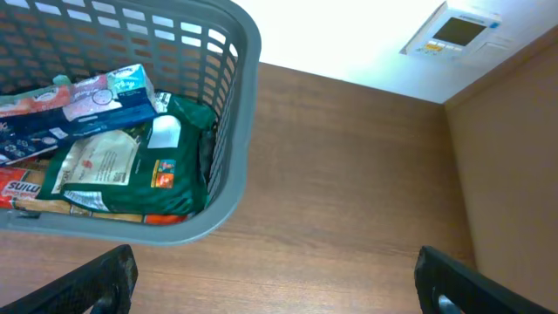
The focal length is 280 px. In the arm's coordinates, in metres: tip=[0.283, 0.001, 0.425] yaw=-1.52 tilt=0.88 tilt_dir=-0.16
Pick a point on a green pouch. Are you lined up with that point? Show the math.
Green pouch: at (126, 170)
Going straight down, the gripper lands at: (214, 279)
Offset right in the image ≈ -0.140 m
Offset up in the image ≈ 0.136 m
Image right, in the arm's axes = (cos(yaw), sin(yaw)) = (cos(-1.52), sin(-1.52)) = (0.051, -0.999)
Image up, in the arm's axes = (-sin(yaw), cos(yaw)) = (0.999, 0.051)
Move = offset right × image right + offset up × image up = -0.140 × (0.051, -0.999) + 0.136 × (0.999, 0.051) = (0.129, 0.147) m
New position = tip + move = (0.283, 0.001) + (0.129, 0.147) = (0.412, 0.148) m
Distance to move = √(0.129² + 0.147²) = 0.196 m
Lined up (within 0.02 m)? 0.196 ≥ 0.02, so no
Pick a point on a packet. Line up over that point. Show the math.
Packet: at (96, 105)
Going straight down, the gripper lands at: (214, 279)
Offset right in the image ≈ -0.191 m
Offset up in the image ≈ 0.217 m
Image right, in the arm's axes = (cos(yaw), sin(yaw)) = (cos(-1.52), sin(-1.52)) = (0.051, -0.999)
Image up, in the arm's axes = (-sin(yaw), cos(yaw)) = (0.999, 0.051)
Move = offset right × image right + offset up × image up = -0.191 × (0.051, -0.999) + 0.217 × (0.999, 0.051) = (0.207, 0.202) m
New position = tip + move = (0.283, 0.001) + (0.207, 0.202) = (0.490, 0.203) m
Distance to move = √(0.207² + 0.202²) = 0.289 m
Lined up before moving (within 0.02 m)? 0.289 ≥ 0.02, so no
